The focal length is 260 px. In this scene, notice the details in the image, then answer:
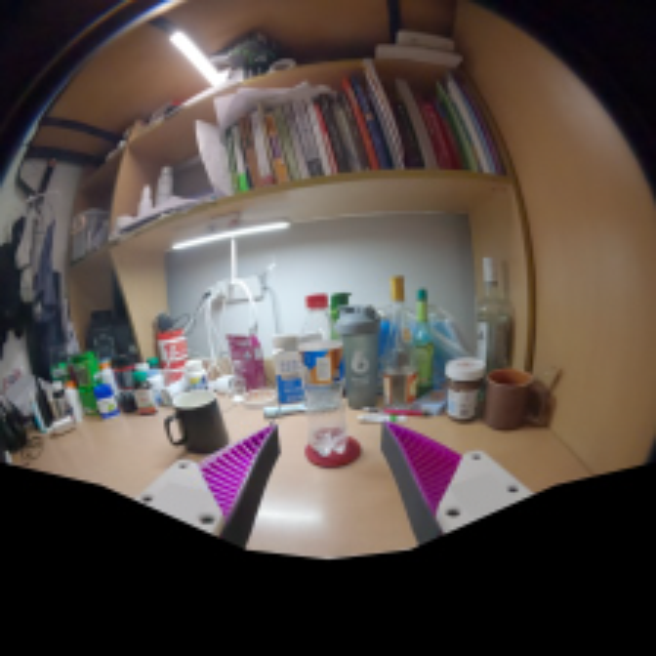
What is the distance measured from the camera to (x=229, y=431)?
467 mm

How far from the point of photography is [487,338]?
1.535 ft

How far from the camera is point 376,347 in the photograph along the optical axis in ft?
1.743

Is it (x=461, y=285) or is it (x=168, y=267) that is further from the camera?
(x=168, y=267)

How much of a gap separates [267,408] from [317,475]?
23.9 centimetres

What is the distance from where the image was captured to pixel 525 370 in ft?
1.361

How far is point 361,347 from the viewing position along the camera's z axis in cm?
52.1

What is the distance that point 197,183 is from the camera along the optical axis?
778 mm

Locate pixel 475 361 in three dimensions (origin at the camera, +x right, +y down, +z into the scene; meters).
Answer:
(0.288, 0.069, 0.442)

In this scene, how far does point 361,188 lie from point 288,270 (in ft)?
1.424

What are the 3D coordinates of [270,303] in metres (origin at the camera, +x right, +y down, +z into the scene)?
(-0.199, -0.079, 0.851)

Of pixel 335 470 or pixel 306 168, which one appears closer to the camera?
pixel 335 470

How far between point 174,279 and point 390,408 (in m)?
0.924

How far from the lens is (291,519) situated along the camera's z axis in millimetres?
243

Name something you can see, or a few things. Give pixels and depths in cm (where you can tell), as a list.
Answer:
- small jar (464, 388): 41.4 cm
- red coaster (332, 452)
- clear glass (332, 423)
- light wooden desk (329, 505): 27.0 cm
- brown cup (511, 396): 34.7 cm
- black mug (200, 423): 37.7 cm

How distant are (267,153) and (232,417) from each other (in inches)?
23.25

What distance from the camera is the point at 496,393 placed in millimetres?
368
